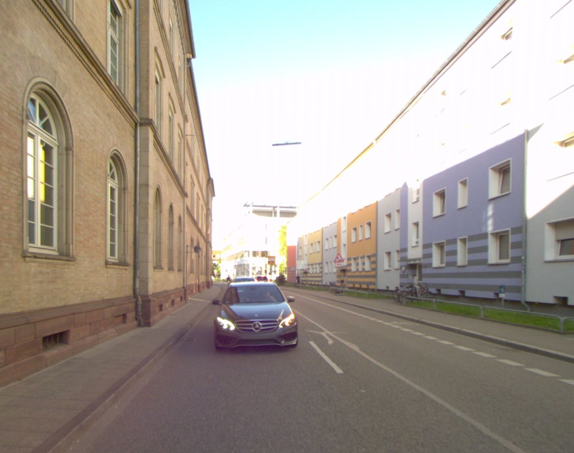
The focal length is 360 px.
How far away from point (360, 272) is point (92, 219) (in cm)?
2796

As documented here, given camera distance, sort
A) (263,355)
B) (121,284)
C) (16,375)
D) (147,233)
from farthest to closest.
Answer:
(147,233)
(121,284)
(263,355)
(16,375)

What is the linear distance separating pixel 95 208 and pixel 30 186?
1.88 meters

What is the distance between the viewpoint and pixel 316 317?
47.5ft

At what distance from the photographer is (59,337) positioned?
18.2 ft

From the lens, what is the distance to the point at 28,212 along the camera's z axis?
549cm

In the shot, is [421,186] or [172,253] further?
[421,186]

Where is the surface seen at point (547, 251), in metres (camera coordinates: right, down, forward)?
(8.69, 0.98, 13.55)

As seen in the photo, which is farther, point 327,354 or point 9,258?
point 327,354

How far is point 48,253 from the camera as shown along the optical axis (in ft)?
19.6

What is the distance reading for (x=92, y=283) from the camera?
7.08m

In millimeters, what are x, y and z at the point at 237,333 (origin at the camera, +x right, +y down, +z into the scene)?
(-1035, 2165, 7040)

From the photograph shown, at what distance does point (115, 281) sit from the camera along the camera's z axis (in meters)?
8.41

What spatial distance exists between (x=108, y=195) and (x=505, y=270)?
1480 centimetres

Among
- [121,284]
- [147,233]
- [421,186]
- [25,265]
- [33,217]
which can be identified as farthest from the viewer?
[421,186]

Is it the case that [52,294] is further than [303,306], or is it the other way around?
[303,306]

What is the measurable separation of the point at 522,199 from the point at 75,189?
1509 centimetres

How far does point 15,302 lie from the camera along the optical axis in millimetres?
4624

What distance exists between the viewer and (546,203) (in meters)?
13.9

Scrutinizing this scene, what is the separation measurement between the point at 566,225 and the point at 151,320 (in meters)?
13.7

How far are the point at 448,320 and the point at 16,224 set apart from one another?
13610 millimetres

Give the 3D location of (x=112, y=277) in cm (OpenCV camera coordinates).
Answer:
(-425, 121, 821)

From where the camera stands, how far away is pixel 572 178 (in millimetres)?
12955
